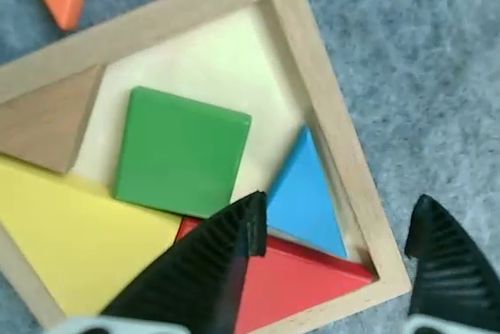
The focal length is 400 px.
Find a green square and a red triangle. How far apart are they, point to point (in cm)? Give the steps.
Green square: at (183, 143), depth ≈ 11.7 cm
Red triangle: at (296, 278), depth ≈ 13.5 cm
Difference across the image ≈ 5.7 cm
Depth difference = 13.5 - 11.7 = 1.8 cm
Distance = sqrt(difference across the image^2 + depth difference^2) = sqrt(5.7^2 + 1.8^2) = 6.0 cm
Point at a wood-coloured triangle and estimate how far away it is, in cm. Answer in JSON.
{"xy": [42, 121], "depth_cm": 11.3}
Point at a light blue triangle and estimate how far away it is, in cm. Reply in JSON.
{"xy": [299, 210], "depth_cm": 13.1}
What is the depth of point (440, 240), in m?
0.096
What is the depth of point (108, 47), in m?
0.109
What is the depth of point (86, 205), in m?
0.121
